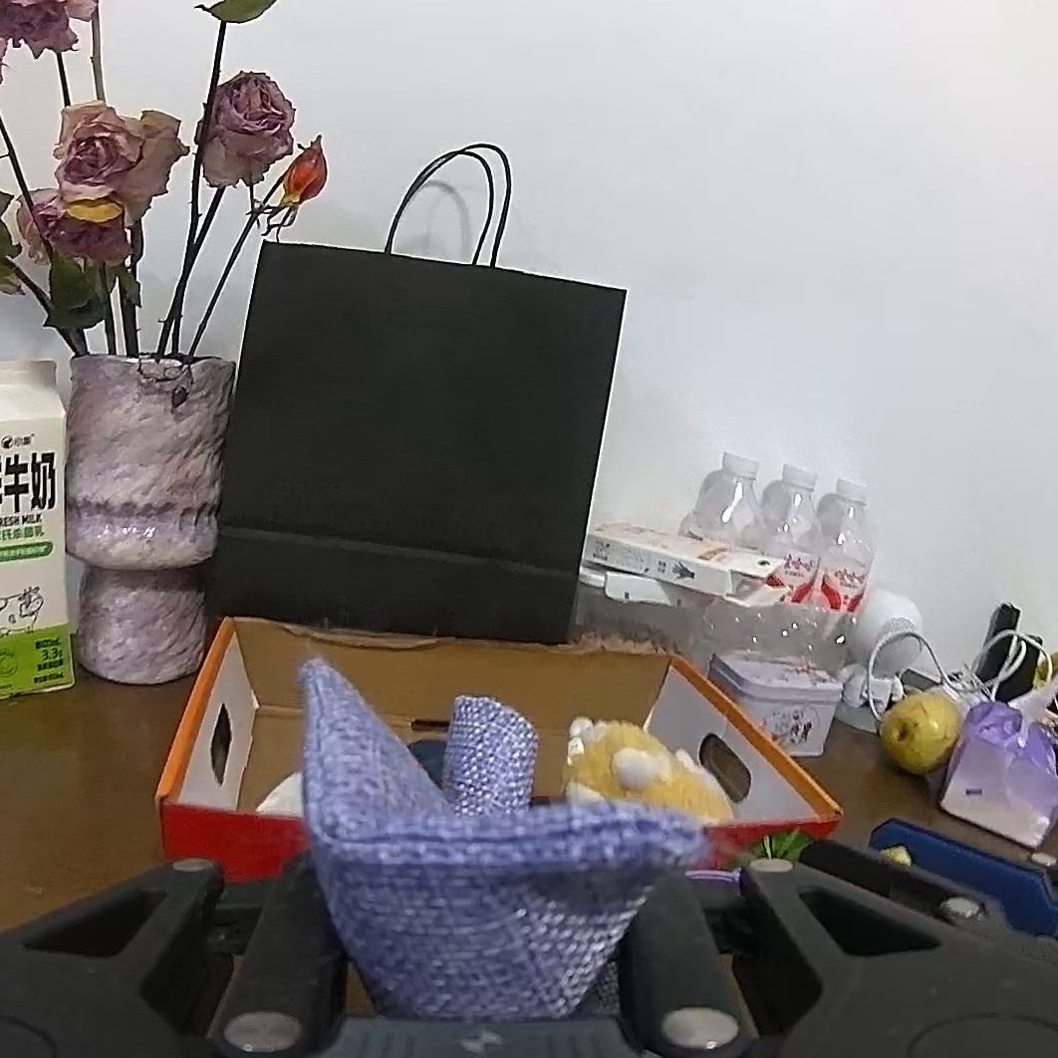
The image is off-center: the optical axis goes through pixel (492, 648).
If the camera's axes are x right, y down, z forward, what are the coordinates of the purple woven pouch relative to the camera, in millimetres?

[1, 28, 69]

